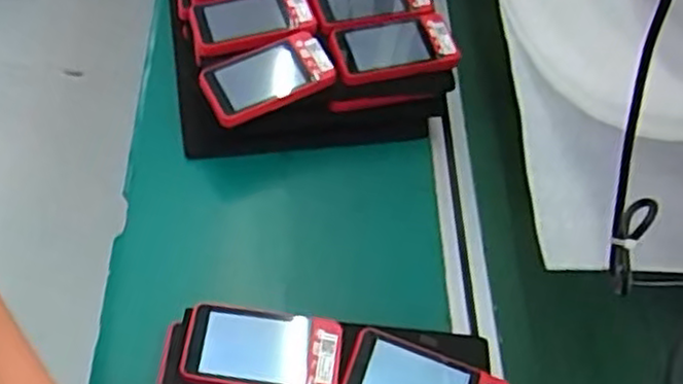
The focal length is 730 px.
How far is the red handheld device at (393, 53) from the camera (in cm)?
72.5
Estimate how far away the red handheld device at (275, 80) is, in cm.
69.7
